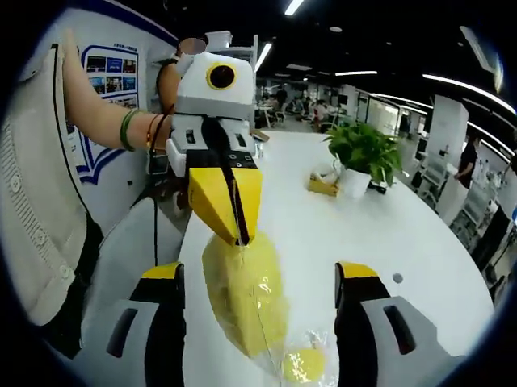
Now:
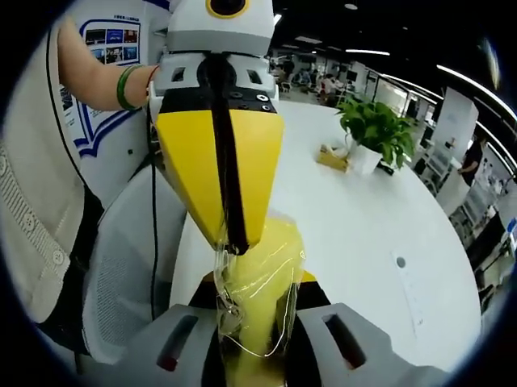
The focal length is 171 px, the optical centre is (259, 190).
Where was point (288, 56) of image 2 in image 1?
[281, 85]
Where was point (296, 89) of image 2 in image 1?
[290, 117]
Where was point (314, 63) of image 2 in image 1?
[306, 90]
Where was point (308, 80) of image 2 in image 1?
[302, 108]
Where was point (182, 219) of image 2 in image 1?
[177, 248]
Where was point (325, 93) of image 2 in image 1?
[318, 119]
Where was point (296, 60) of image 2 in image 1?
[288, 89]
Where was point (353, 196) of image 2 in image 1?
[344, 219]
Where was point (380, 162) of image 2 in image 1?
[371, 182]
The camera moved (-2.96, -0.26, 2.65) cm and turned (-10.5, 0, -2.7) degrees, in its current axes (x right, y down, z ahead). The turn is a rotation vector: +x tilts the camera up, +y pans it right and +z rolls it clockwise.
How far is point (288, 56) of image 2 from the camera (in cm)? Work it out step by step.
Match in image 1: (281, 85)
Lens distortion: too large to triangulate
Estimated depth ≈ 420.7 cm
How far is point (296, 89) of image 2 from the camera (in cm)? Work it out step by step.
Match in image 1: (290, 117)
Lens distortion: too large to triangulate
Estimated depth ≈ 486.8 cm
